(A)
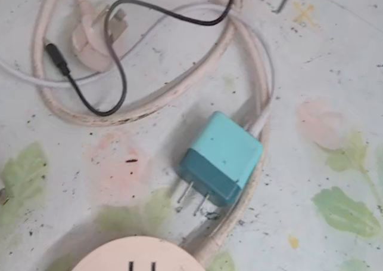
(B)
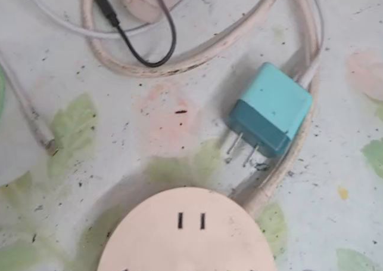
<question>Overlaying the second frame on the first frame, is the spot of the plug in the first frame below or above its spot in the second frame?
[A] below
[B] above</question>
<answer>[A] below</answer>
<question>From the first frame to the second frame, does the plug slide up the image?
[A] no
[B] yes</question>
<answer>[B] yes</answer>
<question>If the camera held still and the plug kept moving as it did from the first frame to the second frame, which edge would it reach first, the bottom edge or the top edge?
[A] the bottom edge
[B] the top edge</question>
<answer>[B] the top edge</answer>
